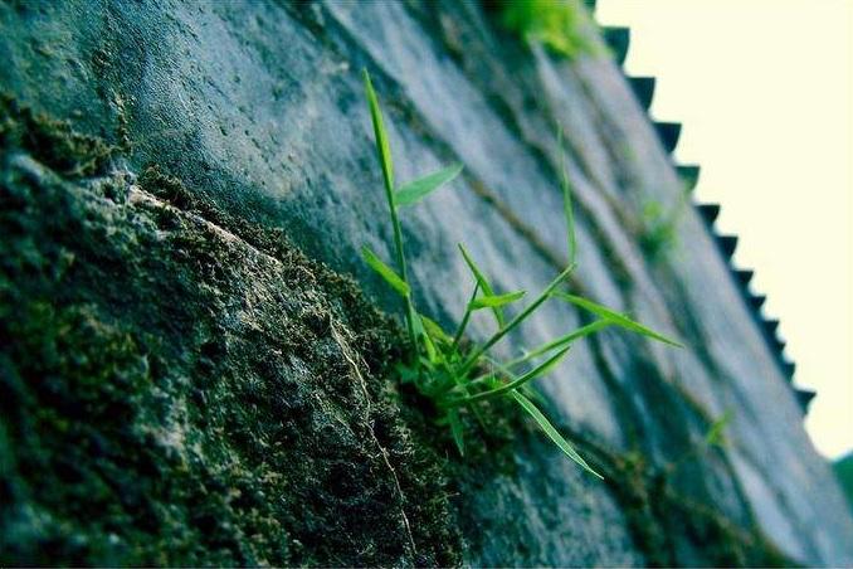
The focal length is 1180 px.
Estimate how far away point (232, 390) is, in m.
0.34
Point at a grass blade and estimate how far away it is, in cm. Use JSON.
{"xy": [391, 205], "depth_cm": 40.3}
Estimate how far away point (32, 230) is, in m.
0.31
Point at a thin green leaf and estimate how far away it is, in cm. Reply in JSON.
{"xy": [380, 135], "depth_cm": 39.0}
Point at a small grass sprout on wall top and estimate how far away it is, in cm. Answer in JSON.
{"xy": [472, 361], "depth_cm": 42.9}
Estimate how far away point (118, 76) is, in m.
0.36
